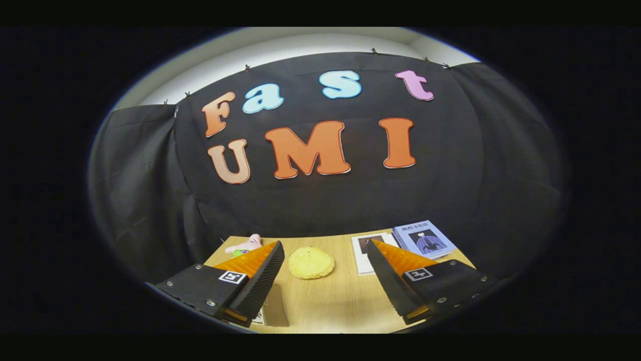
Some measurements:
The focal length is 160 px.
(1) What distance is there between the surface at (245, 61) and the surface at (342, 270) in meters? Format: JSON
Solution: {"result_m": 0.937}
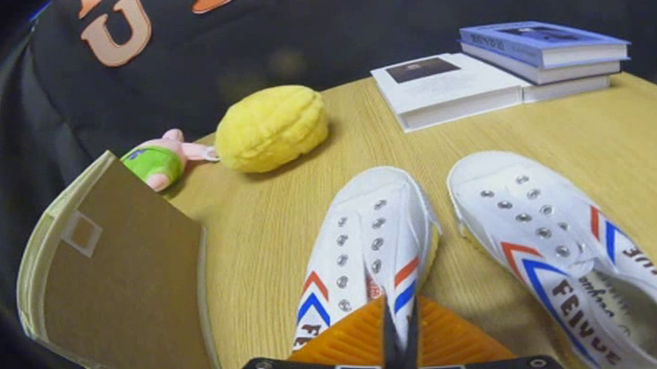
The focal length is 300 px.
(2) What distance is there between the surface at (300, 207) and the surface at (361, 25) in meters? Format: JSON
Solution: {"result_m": 0.409}
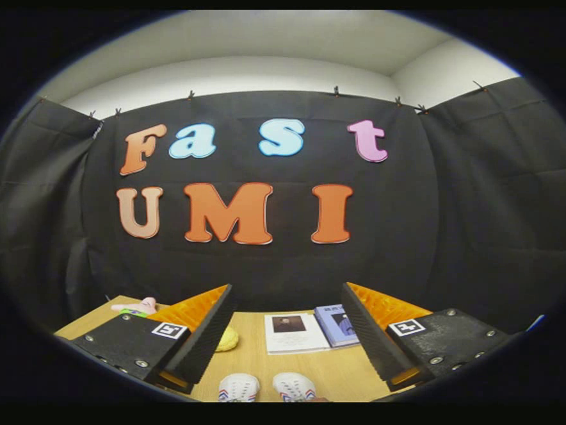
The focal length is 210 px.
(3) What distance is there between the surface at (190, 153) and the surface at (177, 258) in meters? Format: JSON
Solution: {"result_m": 0.386}
